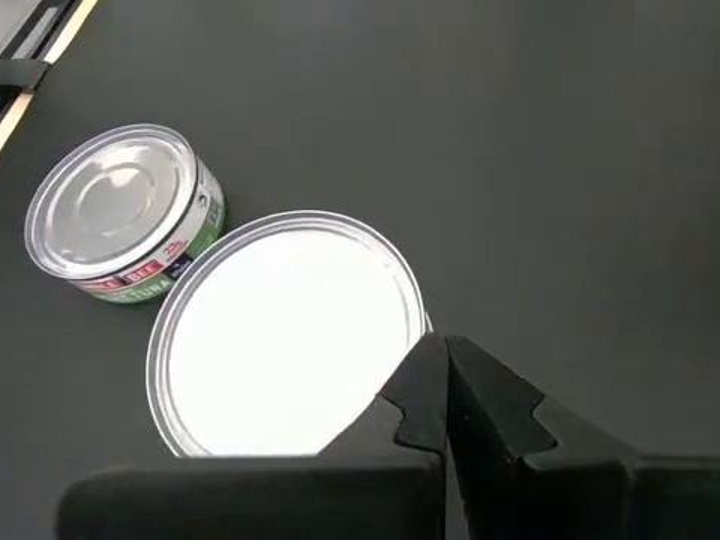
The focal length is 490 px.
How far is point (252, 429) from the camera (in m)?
0.132
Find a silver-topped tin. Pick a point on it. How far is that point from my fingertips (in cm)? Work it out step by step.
Where the fingertips would meet: pixel (446, 356), depth: about 10.9 cm
Silver-topped tin: pixel (125, 212), depth: about 22.0 cm
Forward = object depth - fingertip depth = 22.0 - 10.9 = 11.1 cm
Right of the fingertips: about -13.6 cm
Down from the fingertips: about -4.6 cm
Straight-line distance = sqrt(forward^2 + right^2 + down^2) = sqrt(11.1^2 + (-13.6)^2 + (-4.6)^2) = 18.1 cm
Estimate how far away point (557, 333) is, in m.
0.194
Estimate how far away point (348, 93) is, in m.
0.274
